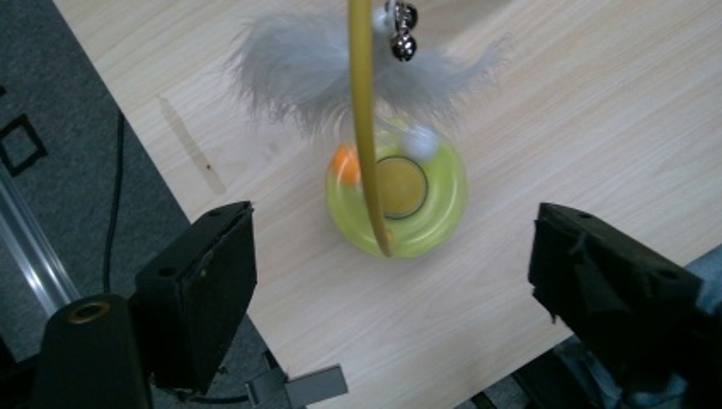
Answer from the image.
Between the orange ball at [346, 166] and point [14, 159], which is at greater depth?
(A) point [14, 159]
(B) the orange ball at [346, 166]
(A)
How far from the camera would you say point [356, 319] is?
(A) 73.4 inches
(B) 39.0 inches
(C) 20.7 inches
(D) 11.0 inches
(D)
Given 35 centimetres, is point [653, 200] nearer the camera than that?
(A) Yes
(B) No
(A)
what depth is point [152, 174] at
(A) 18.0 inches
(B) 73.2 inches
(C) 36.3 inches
(C)
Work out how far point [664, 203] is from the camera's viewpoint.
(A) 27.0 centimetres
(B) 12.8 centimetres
(A)
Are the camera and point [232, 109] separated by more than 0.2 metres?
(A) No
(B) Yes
(B)
